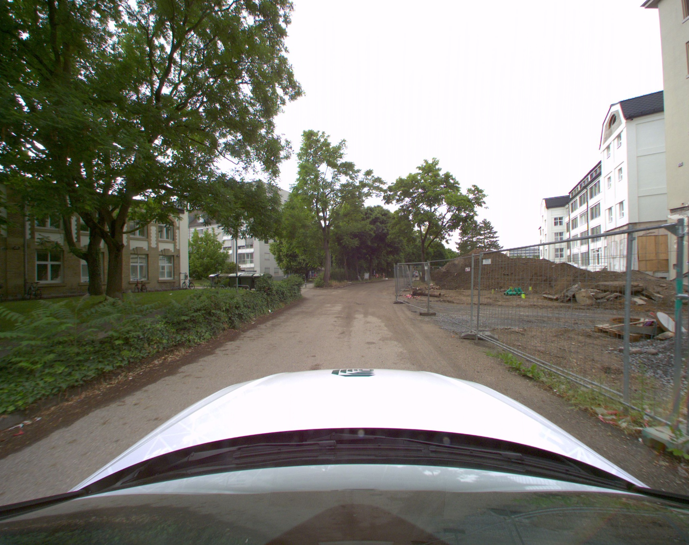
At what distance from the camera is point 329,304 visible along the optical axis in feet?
40.4

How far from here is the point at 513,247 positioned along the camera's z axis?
4.64 metres

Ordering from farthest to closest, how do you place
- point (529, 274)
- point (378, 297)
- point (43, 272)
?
point (43, 272) → point (529, 274) → point (378, 297)

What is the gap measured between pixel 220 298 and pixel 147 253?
71.8 feet

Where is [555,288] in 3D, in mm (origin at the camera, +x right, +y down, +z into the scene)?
(12194, 1049, 15270)

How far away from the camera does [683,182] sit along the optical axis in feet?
58.2

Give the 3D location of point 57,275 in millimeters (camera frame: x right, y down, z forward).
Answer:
(-21622, 350, 19082)

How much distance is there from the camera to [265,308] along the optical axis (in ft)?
31.6

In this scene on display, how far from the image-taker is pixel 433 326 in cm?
730

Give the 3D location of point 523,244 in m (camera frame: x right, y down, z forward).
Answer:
(2.96, -0.44, 4.38)

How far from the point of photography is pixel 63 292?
59.3 feet

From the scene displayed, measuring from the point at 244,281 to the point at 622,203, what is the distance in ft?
138

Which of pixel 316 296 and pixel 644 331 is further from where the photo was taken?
pixel 316 296

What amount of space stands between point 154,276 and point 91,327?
77.9 ft

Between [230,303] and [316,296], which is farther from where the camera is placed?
[316,296]

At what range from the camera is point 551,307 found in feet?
34.4

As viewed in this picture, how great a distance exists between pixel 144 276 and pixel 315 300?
18666 mm

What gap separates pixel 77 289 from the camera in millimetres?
18693

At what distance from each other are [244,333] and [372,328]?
3315mm

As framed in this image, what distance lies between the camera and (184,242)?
25151 mm

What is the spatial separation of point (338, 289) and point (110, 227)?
14.7 m

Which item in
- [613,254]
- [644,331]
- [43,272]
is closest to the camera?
[644,331]

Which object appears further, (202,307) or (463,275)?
(463,275)
